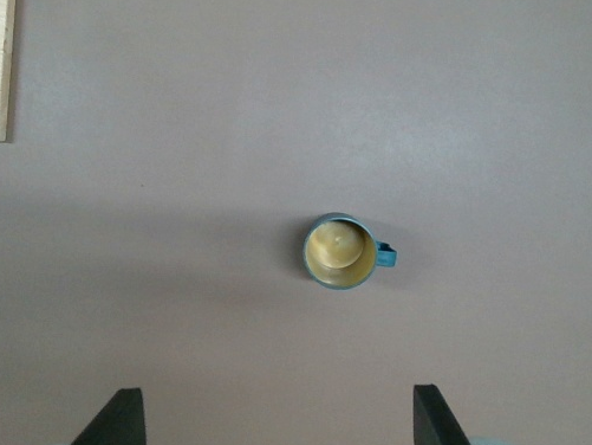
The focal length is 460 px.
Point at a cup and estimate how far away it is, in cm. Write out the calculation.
Pixel: (344, 253)
Edges: (321, 283), (367, 227)
Size in the image = sqrt((367 - 321)^2 + (283 - 227)^2) = 72 px
True size: about 9.1 cm
Depth = focal length * true size / size in the image = 460 * 9.1 / 72 = 58.1 cm
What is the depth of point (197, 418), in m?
0.636
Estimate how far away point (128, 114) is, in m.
0.590
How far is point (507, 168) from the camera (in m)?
0.584
